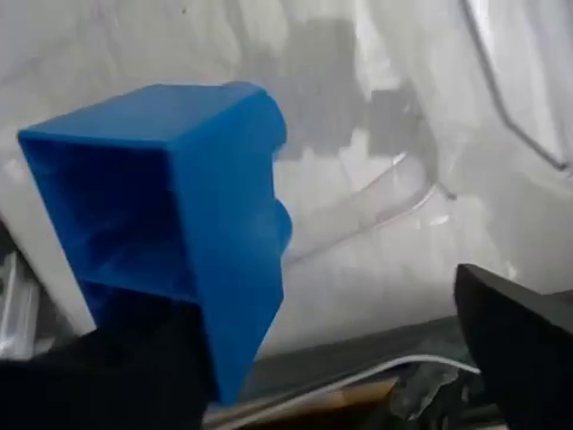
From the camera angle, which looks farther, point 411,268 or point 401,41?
point 411,268

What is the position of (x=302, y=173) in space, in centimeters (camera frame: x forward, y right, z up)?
(20.1, 0.9, 2.1)

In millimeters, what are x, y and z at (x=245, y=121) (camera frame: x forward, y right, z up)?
(85, -9, 21)

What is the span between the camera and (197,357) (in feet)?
0.23

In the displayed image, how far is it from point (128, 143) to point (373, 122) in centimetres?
14.2

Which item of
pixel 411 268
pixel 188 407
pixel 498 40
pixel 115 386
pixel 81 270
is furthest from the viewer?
pixel 411 268

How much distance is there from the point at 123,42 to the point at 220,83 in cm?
4.9

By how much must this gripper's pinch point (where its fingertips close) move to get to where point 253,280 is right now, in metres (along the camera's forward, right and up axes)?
(-0.013, -0.026, 0.002)

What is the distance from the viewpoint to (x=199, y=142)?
71 millimetres

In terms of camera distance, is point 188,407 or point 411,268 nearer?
point 188,407

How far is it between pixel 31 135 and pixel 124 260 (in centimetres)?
3.2

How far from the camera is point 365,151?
0.634 feet

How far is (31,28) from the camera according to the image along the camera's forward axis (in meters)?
0.19

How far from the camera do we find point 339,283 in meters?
0.22

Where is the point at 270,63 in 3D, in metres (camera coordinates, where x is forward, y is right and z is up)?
(0.183, -0.007, 0.071)

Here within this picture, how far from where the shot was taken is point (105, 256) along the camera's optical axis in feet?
0.30

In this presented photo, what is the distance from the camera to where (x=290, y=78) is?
0.604 ft

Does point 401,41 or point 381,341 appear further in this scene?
point 381,341

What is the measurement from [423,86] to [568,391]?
0.15 metres

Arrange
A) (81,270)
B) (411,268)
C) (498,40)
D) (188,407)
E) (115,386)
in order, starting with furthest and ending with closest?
(411,268) → (498,40) → (81,270) → (188,407) → (115,386)

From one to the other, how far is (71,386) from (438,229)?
0.20 meters

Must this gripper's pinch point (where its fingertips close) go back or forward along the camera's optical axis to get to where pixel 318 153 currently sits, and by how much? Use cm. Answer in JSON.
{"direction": "forward", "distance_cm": 8.8}

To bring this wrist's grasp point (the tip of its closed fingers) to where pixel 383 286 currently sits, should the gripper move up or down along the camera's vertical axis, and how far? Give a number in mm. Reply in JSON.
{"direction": "down", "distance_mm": 23}

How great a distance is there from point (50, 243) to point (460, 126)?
229 millimetres

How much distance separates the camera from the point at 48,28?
7.43 inches

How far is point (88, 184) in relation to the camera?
86mm

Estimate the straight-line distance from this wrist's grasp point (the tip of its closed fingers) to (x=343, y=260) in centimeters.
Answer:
11.0
